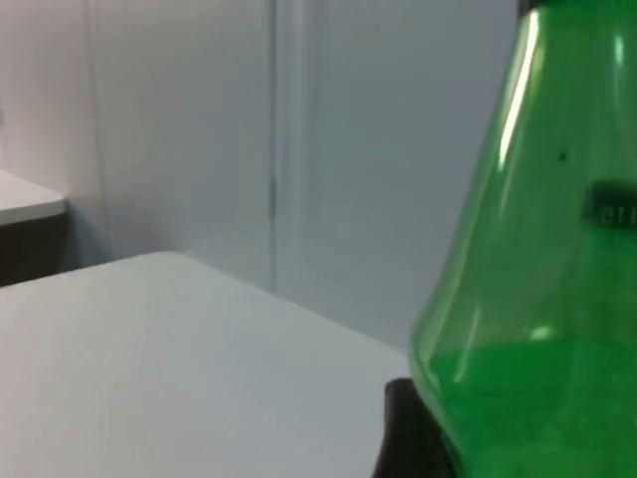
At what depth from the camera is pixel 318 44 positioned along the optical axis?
1.909 feet

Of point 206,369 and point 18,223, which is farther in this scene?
point 18,223

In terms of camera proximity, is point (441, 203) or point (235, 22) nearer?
point (441, 203)

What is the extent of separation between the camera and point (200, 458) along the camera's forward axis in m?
0.440

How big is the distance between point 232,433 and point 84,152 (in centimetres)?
63.6

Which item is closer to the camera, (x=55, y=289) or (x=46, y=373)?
(x=46, y=373)

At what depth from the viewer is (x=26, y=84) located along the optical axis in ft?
3.376

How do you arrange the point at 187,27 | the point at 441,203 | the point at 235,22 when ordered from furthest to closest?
the point at 187,27
the point at 235,22
the point at 441,203

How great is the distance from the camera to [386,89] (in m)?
0.538

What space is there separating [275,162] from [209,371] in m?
0.236

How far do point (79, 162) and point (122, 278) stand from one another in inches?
11.84

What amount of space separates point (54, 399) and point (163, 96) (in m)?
0.418

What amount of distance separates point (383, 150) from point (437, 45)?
10.2 centimetres

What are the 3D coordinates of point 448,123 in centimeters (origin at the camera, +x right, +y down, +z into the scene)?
(10.8, -11.0, 50.3)

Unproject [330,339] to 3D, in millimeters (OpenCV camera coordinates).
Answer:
(14, 86, 629)

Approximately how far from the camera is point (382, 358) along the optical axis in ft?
1.949

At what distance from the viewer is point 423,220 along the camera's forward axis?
1.772 feet

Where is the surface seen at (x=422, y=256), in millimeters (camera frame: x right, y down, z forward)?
(95, 0, 549)

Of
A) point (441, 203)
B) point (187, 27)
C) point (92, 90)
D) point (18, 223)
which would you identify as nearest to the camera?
point (441, 203)

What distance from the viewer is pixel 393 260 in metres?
0.574

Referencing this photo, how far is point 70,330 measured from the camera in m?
0.624

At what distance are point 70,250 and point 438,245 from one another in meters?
0.755

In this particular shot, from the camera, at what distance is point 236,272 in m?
0.748
